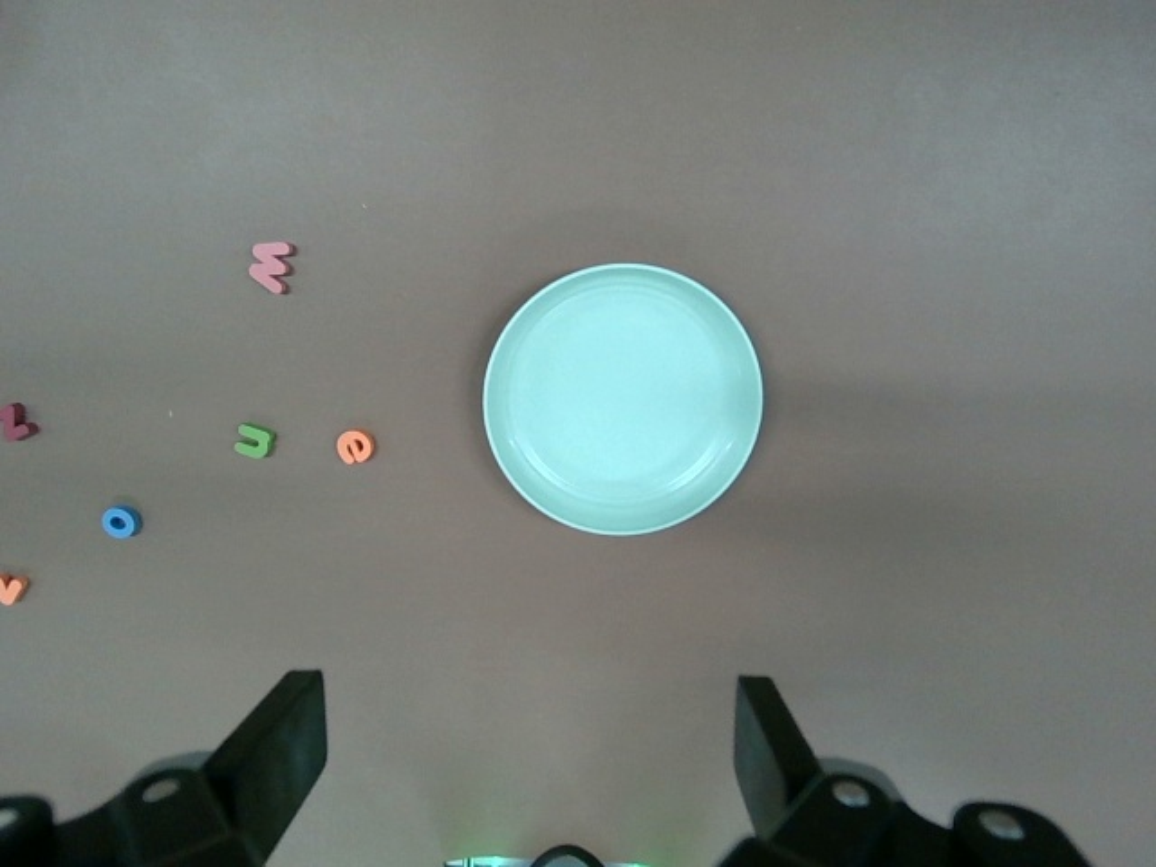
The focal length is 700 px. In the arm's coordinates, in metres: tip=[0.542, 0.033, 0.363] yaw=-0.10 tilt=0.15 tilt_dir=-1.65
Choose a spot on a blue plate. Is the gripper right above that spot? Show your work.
Blue plate: at (624, 383)
Where the gripper would land: (560, 388)
Error right in the image ≈ 0.046 m
Error up in the image ≈ 0.003 m
Image right, in the arm's axes = (cos(yaw), sin(yaw)) = (cos(-0.10), sin(-0.10)) = (0.995, -0.100)
Image up, in the arm's axes = (-sin(yaw), cos(yaw)) = (0.100, 0.995)
Move = error right · image right + error up · image up = 0.046 · (0.995, -0.100) + 0.003 · (0.100, 0.995) = (0.046, -0.002) m
New position = tip + move = (0.542, 0.033) + (0.046, -0.002) = (0.588, 0.031) m
Length of the move = √(0.046² + (-0.002)²) = 0.046 m
Lined up (within 0.02 m)? 0.046 ≥ 0.02, so no
